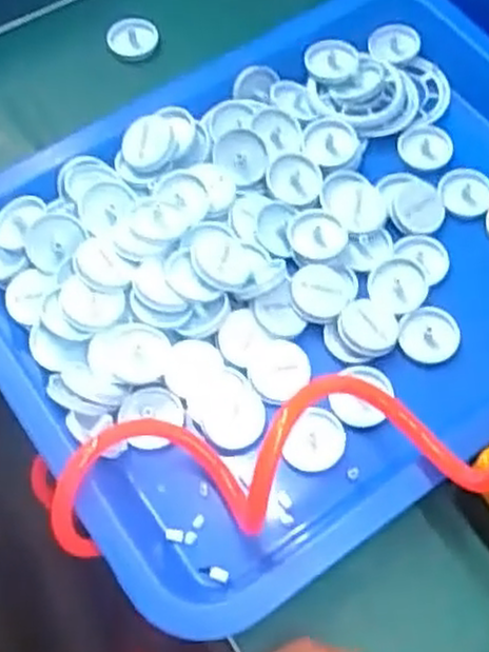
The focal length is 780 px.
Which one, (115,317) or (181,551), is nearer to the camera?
(181,551)

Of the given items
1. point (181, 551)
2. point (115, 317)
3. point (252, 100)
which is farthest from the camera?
point (252, 100)

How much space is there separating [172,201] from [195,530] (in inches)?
6.55

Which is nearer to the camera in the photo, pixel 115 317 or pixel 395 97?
pixel 115 317

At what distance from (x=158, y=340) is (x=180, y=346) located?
1.1cm

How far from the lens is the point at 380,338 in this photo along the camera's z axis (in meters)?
0.39

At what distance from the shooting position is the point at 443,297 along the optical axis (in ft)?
1.32

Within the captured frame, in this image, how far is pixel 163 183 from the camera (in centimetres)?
41.8

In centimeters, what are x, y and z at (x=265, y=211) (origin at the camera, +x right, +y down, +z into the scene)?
(1.2, -6.2, 42.3)

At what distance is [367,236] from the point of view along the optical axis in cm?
41.9

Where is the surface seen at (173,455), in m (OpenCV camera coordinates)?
(-0.033, 0.063, 0.381)

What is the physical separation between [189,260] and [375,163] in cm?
12.6

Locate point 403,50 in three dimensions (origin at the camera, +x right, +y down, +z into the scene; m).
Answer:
(0.098, -0.169, 0.479)

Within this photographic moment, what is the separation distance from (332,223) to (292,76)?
10.5 cm

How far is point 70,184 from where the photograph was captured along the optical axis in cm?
42.0

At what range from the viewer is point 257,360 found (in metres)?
0.39

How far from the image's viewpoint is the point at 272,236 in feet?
1.36

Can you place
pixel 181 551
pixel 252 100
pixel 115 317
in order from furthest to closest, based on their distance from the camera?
1. pixel 252 100
2. pixel 115 317
3. pixel 181 551

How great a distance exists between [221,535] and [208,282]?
0.12m

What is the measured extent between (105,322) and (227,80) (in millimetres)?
163

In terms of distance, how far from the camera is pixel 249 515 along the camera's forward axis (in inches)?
12.71

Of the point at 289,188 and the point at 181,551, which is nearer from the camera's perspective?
the point at 181,551

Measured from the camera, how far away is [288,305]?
0.40m
